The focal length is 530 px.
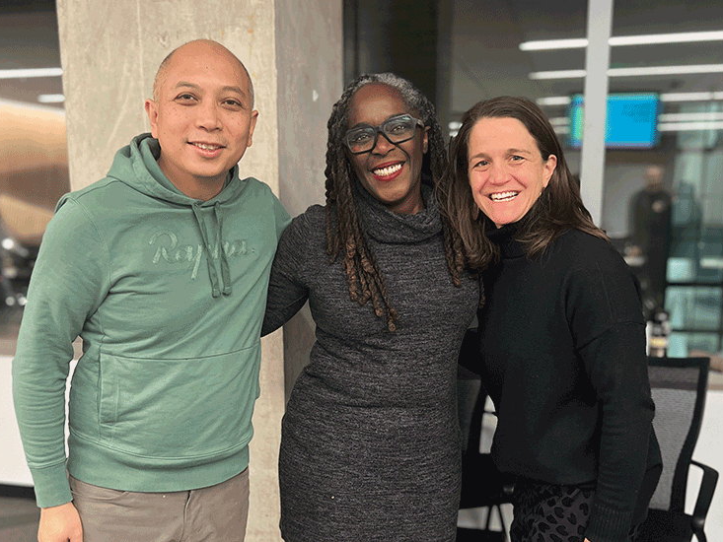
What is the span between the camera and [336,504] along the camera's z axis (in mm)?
1251

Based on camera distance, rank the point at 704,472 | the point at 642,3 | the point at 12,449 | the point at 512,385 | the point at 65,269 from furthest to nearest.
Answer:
the point at 642,3
the point at 12,449
the point at 704,472
the point at 512,385
the point at 65,269

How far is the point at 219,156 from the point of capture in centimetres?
119

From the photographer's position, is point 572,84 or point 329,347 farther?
point 572,84

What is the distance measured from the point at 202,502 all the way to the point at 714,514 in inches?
94.6

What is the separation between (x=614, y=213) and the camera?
184 inches

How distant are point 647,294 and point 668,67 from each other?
1907 mm

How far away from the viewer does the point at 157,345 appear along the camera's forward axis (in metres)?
1.16

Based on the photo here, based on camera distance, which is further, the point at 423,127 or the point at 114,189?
the point at 423,127

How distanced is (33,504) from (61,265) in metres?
2.75

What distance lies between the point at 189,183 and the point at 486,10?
3.51 metres

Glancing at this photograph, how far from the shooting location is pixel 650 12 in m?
4.26

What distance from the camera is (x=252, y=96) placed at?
4.19ft

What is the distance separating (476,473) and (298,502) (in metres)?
1.12

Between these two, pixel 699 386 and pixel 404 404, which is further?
pixel 699 386

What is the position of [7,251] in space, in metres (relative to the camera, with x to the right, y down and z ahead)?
(-2.95, -0.16, 4.38)

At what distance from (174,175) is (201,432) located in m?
0.59

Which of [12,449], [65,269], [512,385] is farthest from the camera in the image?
[12,449]

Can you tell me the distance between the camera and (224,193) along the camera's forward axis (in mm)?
1266

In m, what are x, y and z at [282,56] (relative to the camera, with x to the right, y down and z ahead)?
(-0.26, -0.72, 1.78)

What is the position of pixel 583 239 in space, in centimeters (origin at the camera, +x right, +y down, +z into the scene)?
(49, -7, 119)

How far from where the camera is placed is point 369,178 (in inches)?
51.4

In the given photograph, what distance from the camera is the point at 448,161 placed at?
1.39 metres
